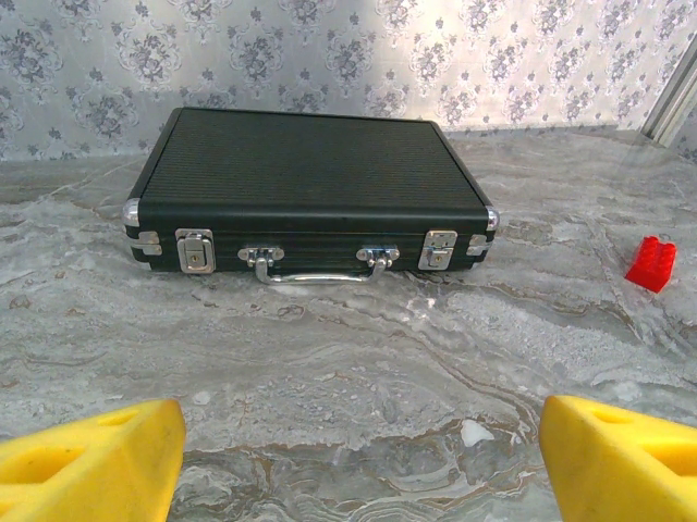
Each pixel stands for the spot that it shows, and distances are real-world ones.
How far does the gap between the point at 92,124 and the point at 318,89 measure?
0.887 feet

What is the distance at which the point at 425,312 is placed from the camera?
356mm

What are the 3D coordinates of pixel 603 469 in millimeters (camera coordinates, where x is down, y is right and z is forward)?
(35, 42, 71)

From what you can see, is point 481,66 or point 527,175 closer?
point 527,175

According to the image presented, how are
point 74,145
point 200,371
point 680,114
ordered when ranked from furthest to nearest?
point 680,114 > point 74,145 > point 200,371

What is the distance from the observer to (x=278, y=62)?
51.1 cm

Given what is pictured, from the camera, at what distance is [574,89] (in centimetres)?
67.7

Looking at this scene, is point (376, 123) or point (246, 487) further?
point (376, 123)

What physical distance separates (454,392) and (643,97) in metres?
0.722

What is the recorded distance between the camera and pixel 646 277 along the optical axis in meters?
0.408

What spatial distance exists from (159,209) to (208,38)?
264 millimetres

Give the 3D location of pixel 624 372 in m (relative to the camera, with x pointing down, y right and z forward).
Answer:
(0.087, 0.212, 0.331)

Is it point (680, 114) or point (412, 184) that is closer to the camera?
point (412, 184)

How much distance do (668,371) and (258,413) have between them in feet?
1.040

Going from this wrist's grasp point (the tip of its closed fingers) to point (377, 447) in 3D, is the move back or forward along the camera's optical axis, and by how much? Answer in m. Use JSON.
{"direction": "forward", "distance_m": 0.172}

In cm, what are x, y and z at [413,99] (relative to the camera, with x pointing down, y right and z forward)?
(-22.8, 8.3, 59.7)

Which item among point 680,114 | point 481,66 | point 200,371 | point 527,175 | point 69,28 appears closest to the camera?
point 200,371

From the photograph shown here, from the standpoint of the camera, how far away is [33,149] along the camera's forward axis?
48.5 cm

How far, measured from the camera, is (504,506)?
0.246 m

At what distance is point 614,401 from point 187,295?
334mm

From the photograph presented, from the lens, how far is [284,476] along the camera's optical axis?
24.6 centimetres

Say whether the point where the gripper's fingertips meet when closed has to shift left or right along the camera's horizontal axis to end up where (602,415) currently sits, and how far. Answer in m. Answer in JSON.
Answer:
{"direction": "right", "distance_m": 0.045}

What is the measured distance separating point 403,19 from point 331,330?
0.411 meters

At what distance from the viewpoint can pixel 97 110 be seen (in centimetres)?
48.0

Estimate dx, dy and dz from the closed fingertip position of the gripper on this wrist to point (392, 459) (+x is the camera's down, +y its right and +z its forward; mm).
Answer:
(86, 22, 167)

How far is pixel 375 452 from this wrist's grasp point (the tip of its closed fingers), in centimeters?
18.9

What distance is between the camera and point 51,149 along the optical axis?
1.608 ft
